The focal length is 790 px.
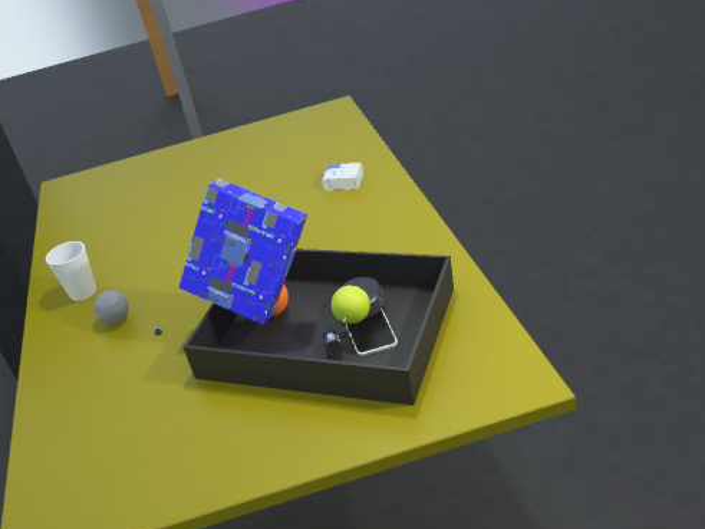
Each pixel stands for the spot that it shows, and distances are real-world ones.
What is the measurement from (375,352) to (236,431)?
0.899ft

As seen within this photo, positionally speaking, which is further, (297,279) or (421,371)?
(297,279)

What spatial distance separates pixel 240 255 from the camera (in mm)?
1343

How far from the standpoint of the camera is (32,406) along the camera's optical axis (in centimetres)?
138.5

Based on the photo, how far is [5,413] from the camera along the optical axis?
2.55m

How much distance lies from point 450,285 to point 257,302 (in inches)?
13.76

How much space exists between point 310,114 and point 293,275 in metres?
0.78

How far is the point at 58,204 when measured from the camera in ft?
6.62

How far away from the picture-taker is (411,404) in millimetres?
1241

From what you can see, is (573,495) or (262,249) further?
(573,495)

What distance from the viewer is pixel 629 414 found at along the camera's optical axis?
2.14m

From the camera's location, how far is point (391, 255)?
145.5 centimetres

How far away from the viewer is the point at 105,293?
152.0 cm

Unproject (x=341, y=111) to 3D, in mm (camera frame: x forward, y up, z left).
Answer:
(2183, 420, 32)

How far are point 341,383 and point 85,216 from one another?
98.8cm

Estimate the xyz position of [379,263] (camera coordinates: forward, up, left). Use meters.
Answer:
(1.475, 0.001, -0.051)

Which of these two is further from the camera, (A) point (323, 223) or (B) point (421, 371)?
(A) point (323, 223)
